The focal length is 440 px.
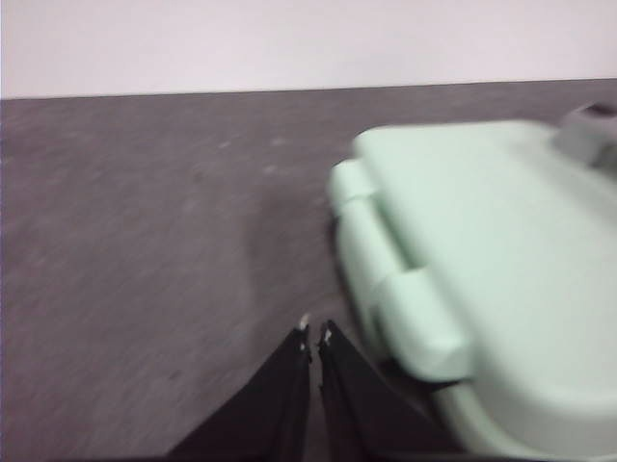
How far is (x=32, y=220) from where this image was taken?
0.378 m

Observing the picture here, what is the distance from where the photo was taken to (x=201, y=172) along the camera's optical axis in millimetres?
457

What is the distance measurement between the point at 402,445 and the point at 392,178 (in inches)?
8.76

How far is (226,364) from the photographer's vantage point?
0.262 meters

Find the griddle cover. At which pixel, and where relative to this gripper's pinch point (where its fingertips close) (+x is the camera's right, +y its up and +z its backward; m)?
(482, 250), offset (0.081, 0.020, -0.092)

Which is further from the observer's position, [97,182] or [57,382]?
[97,182]

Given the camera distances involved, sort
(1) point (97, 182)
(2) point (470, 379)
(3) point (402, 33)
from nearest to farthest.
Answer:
1. (2) point (470, 379)
2. (1) point (97, 182)
3. (3) point (402, 33)

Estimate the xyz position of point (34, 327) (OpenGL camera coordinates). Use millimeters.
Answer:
(-180, -62, -281)

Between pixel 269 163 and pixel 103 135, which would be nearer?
pixel 269 163

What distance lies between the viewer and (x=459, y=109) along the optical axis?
629 mm

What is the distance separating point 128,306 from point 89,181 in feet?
0.642

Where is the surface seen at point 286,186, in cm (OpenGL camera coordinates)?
(-2.9, 4.6, -43.8)

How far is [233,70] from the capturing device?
2.176 ft

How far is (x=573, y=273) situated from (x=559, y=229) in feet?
0.119

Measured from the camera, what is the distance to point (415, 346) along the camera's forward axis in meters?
0.186

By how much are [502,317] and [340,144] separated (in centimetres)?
37.3

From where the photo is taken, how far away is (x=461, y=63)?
2.377 ft

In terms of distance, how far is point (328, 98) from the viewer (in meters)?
0.658
